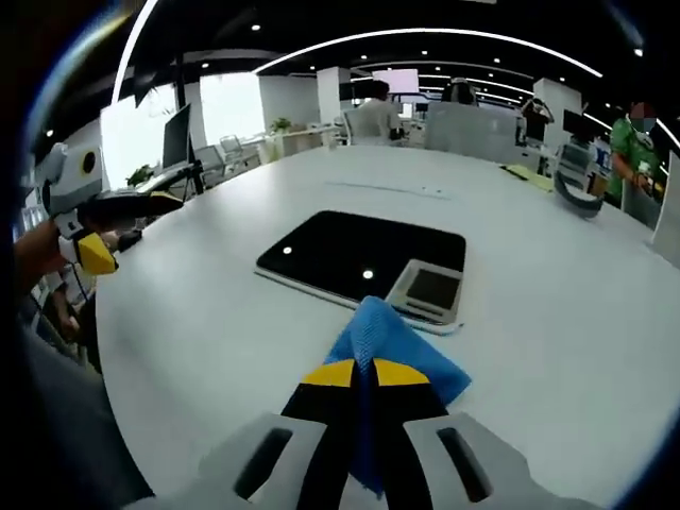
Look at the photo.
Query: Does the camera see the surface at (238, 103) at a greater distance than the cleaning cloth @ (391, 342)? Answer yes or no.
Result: yes
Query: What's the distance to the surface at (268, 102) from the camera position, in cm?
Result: 457.7 centimeters
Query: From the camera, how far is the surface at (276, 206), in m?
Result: 0.406 meters
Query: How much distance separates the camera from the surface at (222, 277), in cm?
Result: 24.1 centimeters
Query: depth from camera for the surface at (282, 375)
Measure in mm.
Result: 145 millimeters
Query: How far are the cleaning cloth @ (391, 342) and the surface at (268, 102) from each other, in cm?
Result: 648.4 centimeters
